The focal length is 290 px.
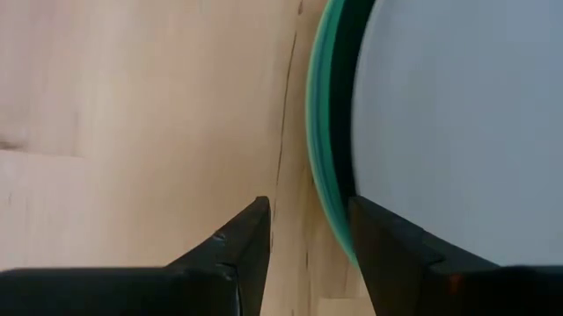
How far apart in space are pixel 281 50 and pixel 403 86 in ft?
0.23

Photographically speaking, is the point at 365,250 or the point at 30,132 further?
the point at 30,132

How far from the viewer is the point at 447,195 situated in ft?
0.51

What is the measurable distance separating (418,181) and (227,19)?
136mm

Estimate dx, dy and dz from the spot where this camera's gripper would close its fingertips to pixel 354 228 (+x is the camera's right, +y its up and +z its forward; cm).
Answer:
(1.4, -0.4, -1.3)

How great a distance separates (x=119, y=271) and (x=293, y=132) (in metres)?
0.14

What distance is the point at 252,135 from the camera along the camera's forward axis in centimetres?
16.2

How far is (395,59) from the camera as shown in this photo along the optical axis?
0.14m

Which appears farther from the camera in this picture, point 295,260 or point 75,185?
point 295,260

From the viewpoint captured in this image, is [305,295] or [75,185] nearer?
[75,185]

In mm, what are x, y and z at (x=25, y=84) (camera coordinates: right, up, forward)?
(-124, 37, 135)

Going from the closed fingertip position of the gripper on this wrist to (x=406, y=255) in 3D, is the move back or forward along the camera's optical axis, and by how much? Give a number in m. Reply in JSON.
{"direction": "back", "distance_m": 0.045}

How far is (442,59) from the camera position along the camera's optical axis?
0.15m

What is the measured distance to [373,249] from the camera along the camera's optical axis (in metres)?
0.08

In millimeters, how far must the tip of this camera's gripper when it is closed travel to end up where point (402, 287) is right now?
47

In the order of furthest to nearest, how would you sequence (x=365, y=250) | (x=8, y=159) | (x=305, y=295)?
(x=305, y=295) → (x=8, y=159) → (x=365, y=250)

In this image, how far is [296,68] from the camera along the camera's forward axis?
0.17 meters

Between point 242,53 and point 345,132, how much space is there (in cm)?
7.5

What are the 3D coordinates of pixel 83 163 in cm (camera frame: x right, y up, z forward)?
(-10.1, -0.1, 14.2)

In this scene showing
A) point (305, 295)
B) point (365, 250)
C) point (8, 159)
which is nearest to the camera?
point (365, 250)

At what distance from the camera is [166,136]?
0.494ft

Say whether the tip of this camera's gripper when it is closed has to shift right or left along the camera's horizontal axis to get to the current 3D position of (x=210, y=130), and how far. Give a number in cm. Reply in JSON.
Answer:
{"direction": "left", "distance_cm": 5.0}

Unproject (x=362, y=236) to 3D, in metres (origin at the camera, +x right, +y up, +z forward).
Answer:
(0.025, -0.024, 0.089)

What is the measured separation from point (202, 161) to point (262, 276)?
0.278 ft

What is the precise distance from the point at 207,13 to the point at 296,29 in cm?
5.1

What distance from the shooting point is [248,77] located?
161mm

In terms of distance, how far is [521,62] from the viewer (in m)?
0.16
